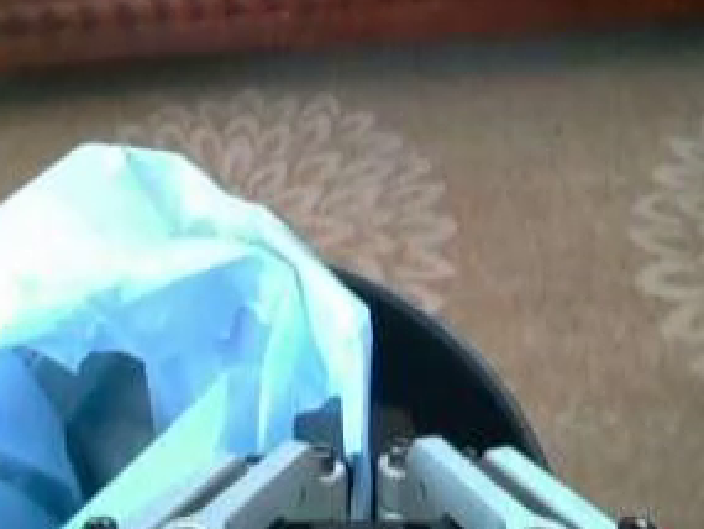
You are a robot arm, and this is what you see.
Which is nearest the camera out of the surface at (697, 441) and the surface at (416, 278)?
the surface at (697, 441)

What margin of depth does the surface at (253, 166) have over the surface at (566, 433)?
0.240 m

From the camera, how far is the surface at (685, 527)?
0.564 m

